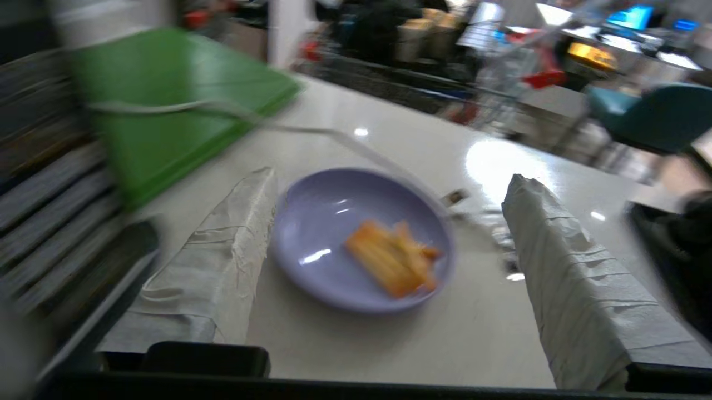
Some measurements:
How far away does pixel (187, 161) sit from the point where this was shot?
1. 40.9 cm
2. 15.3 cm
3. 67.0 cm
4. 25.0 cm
1. 40.9 cm
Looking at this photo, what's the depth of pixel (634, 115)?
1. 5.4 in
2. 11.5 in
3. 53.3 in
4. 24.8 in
3. 53.3 in
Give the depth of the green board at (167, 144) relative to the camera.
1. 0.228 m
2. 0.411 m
2. 0.411 m
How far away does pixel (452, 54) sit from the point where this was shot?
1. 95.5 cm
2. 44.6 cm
1. 95.5 cm
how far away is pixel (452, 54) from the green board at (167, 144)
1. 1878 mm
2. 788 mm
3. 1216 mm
2. 788 mm
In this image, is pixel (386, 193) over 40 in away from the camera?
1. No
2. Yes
1. No
